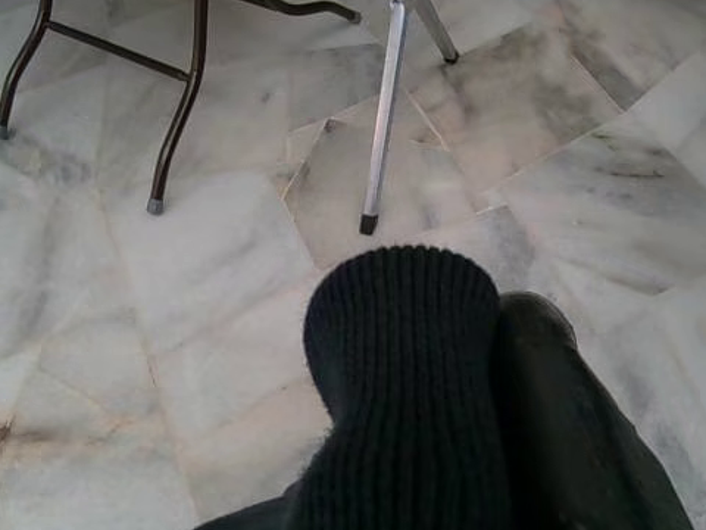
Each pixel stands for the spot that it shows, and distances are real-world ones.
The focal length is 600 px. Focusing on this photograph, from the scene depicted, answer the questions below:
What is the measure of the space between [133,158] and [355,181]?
41.6 centimetres

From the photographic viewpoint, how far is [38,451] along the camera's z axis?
826 millimetres

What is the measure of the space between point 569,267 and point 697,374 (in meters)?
0.229

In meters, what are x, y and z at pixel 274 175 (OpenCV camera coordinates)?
(-0.137, -0.155, 1.044)

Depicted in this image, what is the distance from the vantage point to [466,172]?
1014mm

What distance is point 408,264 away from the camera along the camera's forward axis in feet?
0.240

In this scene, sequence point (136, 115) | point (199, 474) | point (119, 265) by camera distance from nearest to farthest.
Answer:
point (199, 474) → point (119, 265) → point (136, 115)

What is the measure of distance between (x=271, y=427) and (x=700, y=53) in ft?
3.484

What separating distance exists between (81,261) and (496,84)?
0.807m

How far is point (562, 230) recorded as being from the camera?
3.071ft

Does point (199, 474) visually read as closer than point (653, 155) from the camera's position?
Yes

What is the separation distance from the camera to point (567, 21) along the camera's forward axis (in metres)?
1.219

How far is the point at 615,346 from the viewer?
826mm

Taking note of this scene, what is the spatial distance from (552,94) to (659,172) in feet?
0.812

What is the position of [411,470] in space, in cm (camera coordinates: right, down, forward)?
(0.7, 2.3, 6.6)

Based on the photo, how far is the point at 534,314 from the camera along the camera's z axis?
3.08 inches

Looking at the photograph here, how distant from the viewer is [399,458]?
2.60 inches

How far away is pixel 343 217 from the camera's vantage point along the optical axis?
3.224 feet

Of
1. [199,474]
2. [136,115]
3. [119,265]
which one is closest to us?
[199,474]

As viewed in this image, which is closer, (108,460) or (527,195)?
(108,460)

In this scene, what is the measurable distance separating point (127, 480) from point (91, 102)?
30.04 inches

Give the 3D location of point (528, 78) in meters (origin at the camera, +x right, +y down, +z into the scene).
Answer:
(0.337, -0.357, 1.132)

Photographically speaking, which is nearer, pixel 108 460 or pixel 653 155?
pixel 108 460
